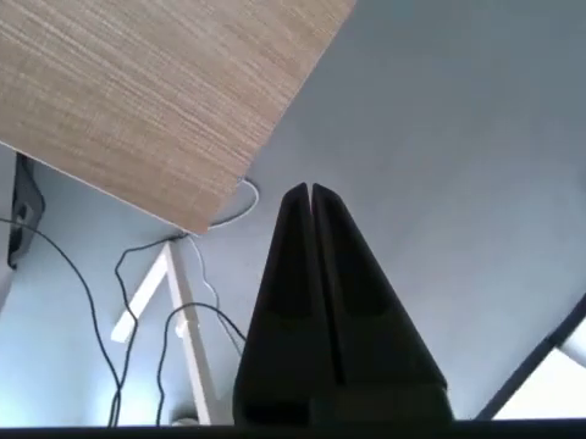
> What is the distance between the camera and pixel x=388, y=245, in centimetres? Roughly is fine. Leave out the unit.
134
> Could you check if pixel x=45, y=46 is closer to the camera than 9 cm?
No.
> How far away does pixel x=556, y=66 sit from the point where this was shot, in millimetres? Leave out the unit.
1317
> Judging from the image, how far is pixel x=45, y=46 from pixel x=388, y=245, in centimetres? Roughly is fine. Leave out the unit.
123
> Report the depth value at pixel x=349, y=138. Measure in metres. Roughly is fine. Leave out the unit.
1.14
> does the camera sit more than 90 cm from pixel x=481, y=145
Yes.
